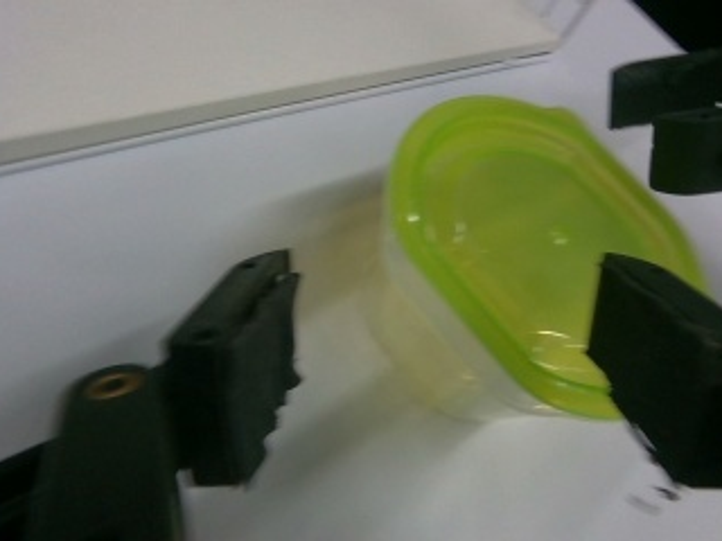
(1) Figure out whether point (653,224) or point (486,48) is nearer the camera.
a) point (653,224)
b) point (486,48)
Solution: a
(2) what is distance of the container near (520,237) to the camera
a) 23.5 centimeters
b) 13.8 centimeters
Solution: b
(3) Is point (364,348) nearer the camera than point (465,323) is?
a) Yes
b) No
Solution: b
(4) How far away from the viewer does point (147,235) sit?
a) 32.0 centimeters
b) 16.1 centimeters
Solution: b
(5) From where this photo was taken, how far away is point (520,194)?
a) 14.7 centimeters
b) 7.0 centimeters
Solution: a
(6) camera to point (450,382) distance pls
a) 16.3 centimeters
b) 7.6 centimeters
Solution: a
